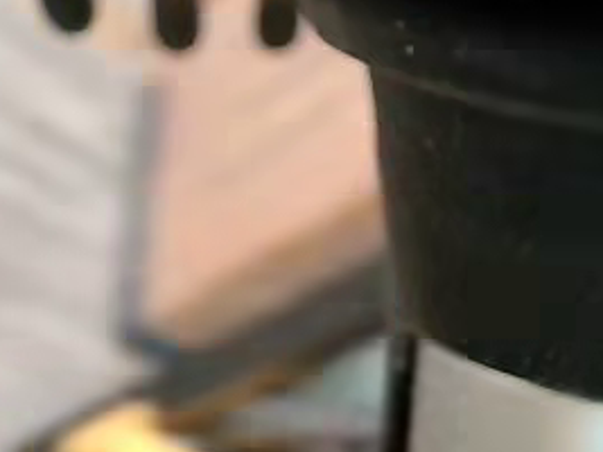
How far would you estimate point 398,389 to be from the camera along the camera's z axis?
7.9 centimetres

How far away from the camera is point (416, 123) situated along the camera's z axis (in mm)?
65

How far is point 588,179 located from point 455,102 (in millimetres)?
12

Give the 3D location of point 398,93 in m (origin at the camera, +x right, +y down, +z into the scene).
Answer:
(0.009, -0.013, 0.066)

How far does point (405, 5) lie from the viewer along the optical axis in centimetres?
6.2

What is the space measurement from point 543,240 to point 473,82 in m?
0.015

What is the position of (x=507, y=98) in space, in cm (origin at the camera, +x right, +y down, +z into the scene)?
(1.7, -1.1, 5.8)

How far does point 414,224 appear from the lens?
0.231 feet

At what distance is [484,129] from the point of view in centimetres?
6.1

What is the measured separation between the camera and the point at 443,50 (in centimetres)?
6.0

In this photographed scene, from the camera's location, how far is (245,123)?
69.5 cm

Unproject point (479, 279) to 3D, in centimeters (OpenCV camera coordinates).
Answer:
(1.6, 0.5, 6.8)

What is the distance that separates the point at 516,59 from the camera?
0.056m

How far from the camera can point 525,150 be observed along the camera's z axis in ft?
0.198
